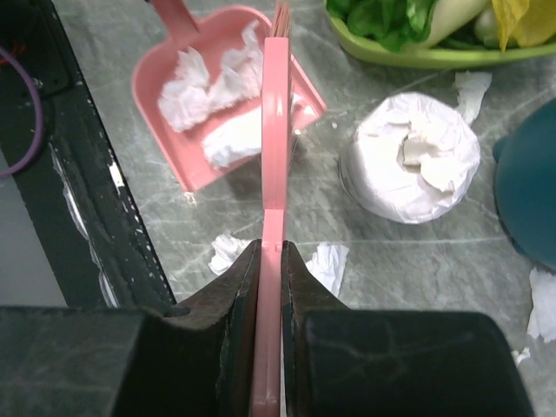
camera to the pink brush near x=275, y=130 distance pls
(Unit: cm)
12 centimetres, roughly.
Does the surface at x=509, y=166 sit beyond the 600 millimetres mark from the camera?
No
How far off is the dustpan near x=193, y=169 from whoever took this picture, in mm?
It's about 301 millimetres away.
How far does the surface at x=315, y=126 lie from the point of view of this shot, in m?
0.41 metres.
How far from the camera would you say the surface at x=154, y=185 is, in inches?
16 inches, roughly.
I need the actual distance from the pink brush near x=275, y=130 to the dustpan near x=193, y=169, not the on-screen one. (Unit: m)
Looks like 0.19 metres.
